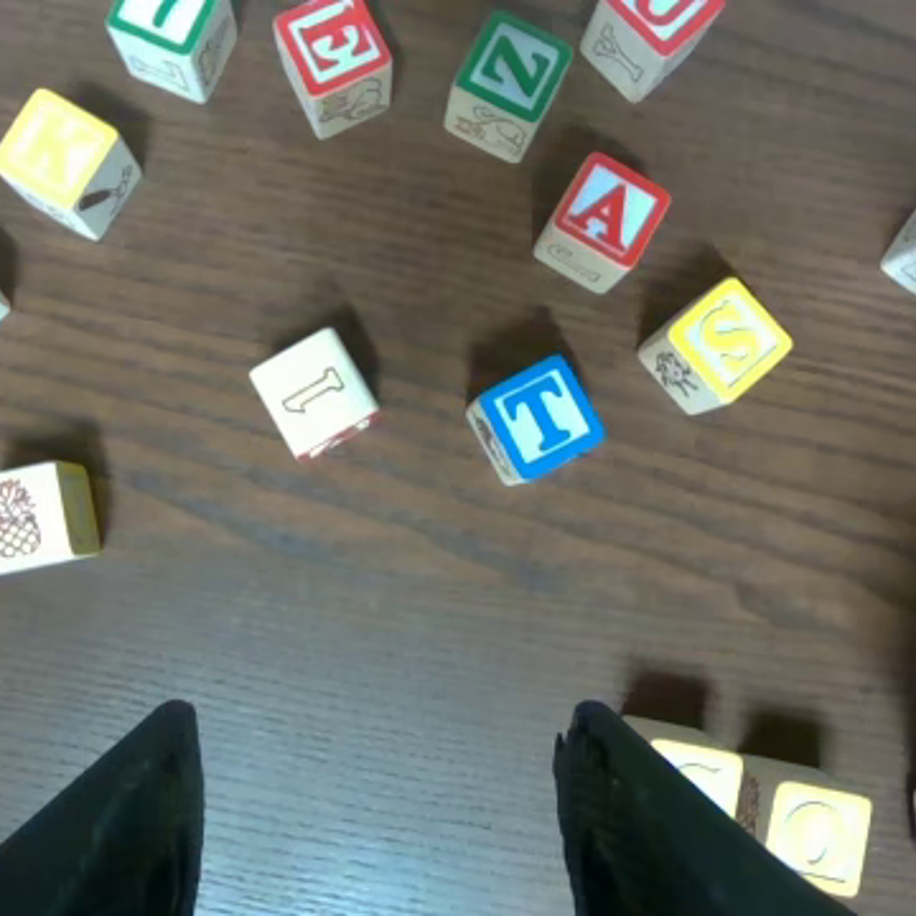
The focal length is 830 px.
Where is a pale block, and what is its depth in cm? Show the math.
Location: (26, 505)
Opposite edges: (18, 468), (38, 565)
Size in pixels = sqrt((38 - 18)**2 + (565 - 468)**2) = 99 px
True size ~ 3.0 cm
Depth = focal length * true size / size in pixels = 830 * 3.0 / 99 = 25.2 cm
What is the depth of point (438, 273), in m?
0.287
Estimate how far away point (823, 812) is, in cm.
24.7
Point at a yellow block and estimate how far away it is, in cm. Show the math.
Location: (54, 148)
Opposite edges: (27, 190), (78, 110)
Size in pixels = sqrt((78 - 27)**2 + (190 - 110)**2) = 95 px
True size ~ 2.9 cm
Depth = focal length * true size / size in pixels = 830 * 2.9 / 95 = 25.3 cm
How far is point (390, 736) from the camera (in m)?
0.275
